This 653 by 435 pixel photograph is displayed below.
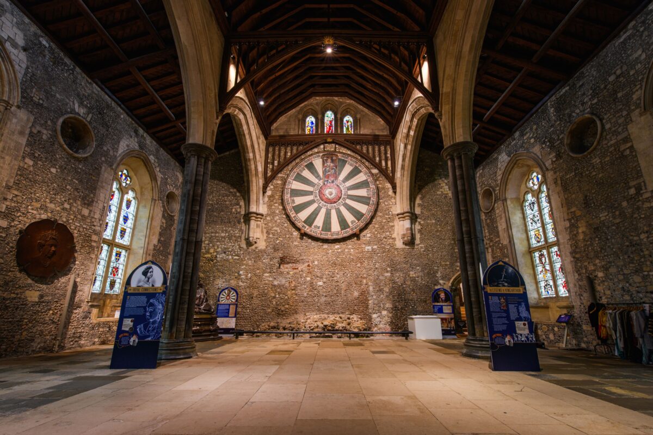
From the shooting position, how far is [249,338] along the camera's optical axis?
28.5 feet

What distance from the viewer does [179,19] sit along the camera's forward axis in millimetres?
5574

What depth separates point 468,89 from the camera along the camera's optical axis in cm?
609

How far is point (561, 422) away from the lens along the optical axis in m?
2.05

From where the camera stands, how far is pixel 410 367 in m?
4.01

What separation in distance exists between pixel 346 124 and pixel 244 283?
22.6 feet

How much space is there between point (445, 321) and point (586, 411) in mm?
7497

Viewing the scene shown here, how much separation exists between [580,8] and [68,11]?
917cm

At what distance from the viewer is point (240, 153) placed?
34.4 ft

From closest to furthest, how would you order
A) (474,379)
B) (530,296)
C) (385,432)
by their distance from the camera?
(385,432) < (474,379) < (530,296)

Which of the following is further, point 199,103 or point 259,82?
point 259,82

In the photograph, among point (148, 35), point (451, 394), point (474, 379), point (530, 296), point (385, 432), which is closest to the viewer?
point (385, 432)

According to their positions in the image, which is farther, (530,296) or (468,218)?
(530,296)

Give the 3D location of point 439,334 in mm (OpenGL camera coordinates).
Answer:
(2983, -3098, -8031)

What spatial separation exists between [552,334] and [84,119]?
447 inches

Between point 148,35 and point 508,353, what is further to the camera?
point 148,35

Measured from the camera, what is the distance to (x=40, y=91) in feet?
18.0

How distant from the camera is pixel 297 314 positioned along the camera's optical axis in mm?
9562

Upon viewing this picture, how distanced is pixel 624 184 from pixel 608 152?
2.30 feet

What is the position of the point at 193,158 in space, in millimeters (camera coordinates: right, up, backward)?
(-2598, 1158, -5961)

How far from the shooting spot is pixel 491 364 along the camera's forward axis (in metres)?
3.92

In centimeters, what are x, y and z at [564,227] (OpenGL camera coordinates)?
(527, -22, -675)

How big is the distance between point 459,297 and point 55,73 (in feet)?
39.4
